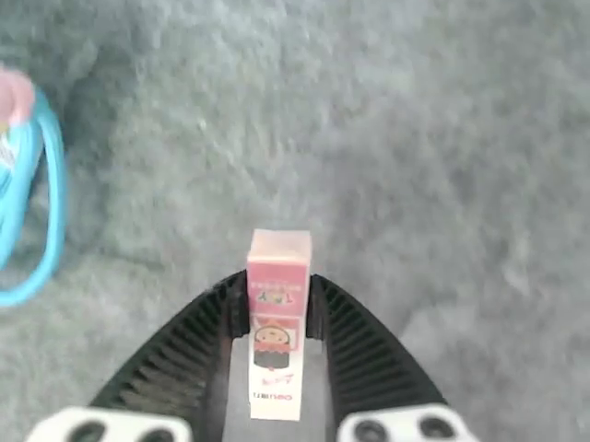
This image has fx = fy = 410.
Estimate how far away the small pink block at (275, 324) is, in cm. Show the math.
Real size: about 1.7 cm
Edge pixels: (250, 323), (304, 326)
Size in pixels = sqrt((304 - 250)^2 + (326 - 323)^2) = 54 px
Depth = focal length * real size / size in pixels = 410 * 1.7 / 54 = 12.9 cm
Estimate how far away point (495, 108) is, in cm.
16.9
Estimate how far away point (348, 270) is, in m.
0.179
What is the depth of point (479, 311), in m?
0.184
